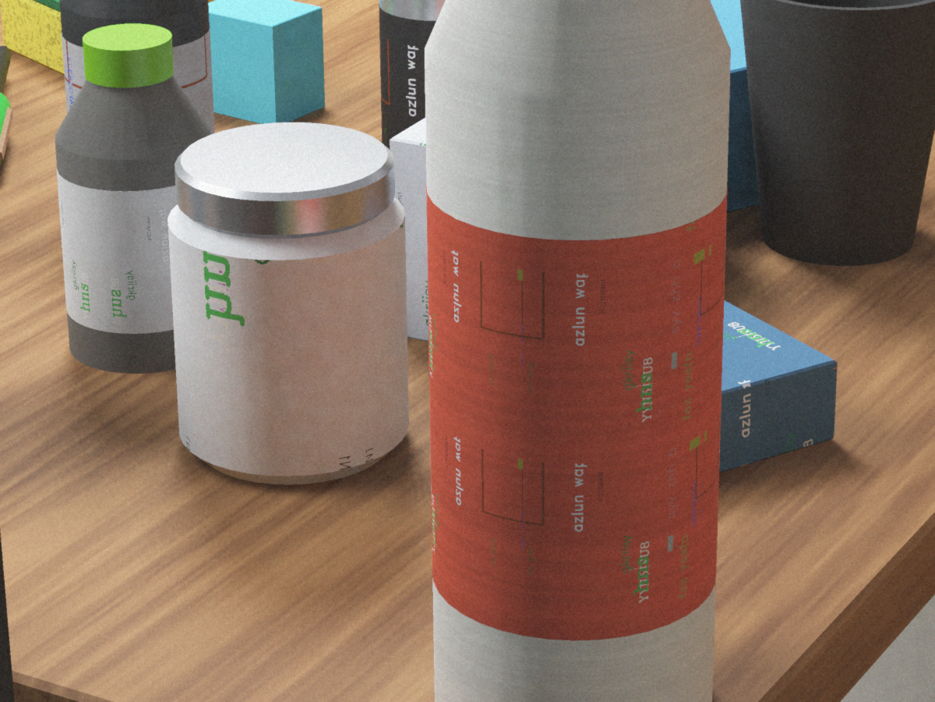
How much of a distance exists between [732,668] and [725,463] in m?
0.125

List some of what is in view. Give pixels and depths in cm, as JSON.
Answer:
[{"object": "jar", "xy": [289, 302], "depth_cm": 88.5}]

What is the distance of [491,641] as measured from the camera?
750mm

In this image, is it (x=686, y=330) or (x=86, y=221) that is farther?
(x=86, y=221)

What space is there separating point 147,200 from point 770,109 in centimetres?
24.2

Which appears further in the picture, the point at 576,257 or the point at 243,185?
the point at 243,185

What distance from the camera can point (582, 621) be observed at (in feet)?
2.426

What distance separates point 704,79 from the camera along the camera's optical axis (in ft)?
2.286

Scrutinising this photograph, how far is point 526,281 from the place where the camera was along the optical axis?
2.311 feet

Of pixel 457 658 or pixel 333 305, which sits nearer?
pixel 457 658

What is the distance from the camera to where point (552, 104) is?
68.5 centimetres

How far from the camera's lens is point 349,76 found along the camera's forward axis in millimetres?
1295

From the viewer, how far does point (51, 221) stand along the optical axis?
1.131 meters

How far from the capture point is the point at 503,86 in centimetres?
68.8

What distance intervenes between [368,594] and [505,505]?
12.8 centimetres

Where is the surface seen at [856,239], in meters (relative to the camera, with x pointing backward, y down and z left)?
(-1.076, -0.041, -0.145)

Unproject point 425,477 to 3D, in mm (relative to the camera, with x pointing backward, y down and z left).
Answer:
(-920, 40, 13)

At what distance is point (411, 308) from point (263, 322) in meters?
0.136
